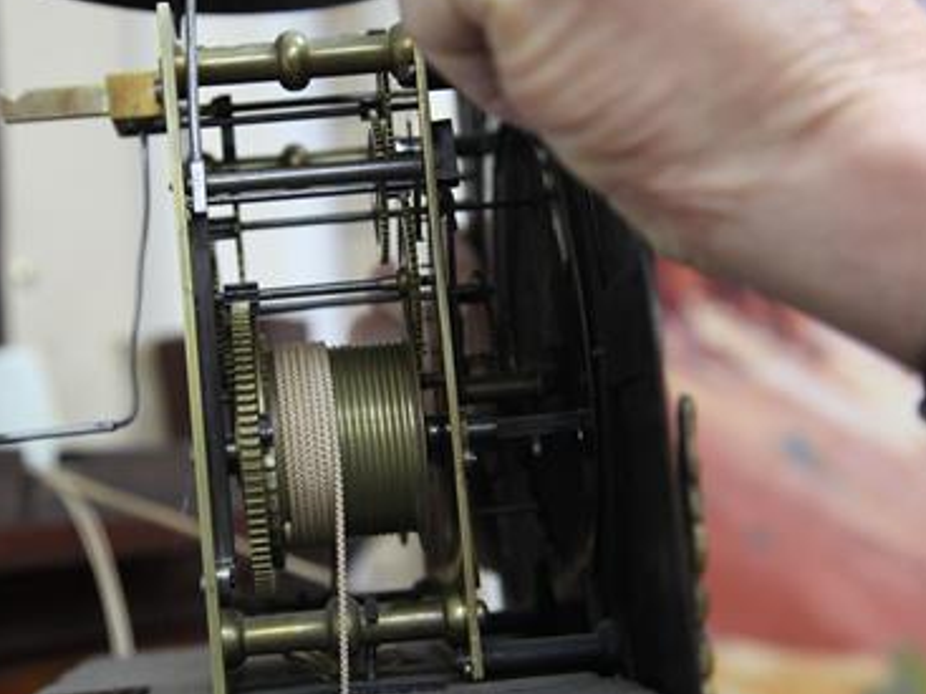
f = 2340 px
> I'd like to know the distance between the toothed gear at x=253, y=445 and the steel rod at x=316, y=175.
Roughly 6.4 centimetres
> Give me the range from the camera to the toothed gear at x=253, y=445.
Roughly 53.9 centimetres
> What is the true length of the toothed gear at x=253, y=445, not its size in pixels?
Roughly 6.8 centimetres
